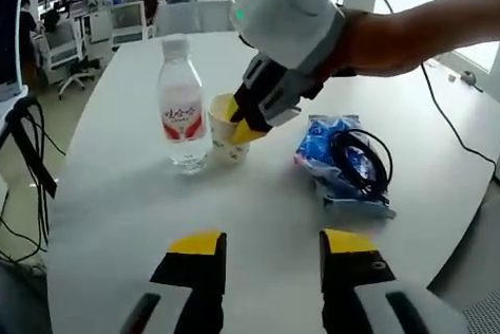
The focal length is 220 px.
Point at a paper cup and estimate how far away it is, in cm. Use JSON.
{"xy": [226, 153], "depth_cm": 28.5}
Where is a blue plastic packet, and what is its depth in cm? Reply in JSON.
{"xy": [338, 195], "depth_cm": 25.1}
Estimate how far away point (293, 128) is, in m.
0.40
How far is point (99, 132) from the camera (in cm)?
32.0
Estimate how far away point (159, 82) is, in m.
0.20
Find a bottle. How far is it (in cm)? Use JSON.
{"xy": [180, 94], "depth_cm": 21.0}
